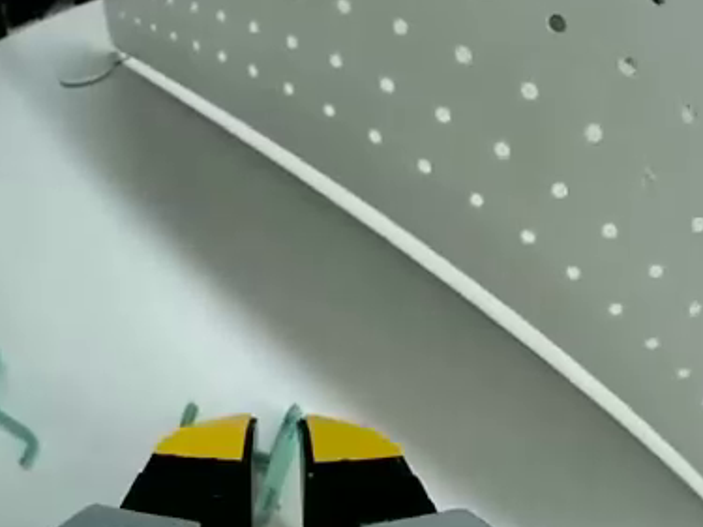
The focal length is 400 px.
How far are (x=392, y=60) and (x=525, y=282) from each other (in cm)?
10.6

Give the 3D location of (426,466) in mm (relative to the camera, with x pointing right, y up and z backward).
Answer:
(32, -78, -138)

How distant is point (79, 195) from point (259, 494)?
0.575 feet

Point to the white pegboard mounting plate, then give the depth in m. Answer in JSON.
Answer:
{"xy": [495, 68], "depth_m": 0.115}

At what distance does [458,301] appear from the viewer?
18.4cm

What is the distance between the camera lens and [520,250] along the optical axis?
15.4 cm

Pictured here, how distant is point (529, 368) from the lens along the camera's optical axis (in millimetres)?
170

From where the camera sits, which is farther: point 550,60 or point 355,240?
point 355,240

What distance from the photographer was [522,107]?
0.12 m

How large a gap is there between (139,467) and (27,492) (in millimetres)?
51

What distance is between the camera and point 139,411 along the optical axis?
0.13 m

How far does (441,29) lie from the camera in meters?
0.12

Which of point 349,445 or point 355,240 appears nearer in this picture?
point 349,445

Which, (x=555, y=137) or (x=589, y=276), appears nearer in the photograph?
(x=555, y=137)

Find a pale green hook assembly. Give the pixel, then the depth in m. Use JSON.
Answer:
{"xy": [270, 490], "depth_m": 0.120}

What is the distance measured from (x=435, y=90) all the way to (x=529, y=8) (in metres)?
0.05

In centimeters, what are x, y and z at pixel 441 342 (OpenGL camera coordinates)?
(4.0, -3.5, -17.0)

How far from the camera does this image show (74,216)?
6.62 inches

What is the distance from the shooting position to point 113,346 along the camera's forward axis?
0.454ft
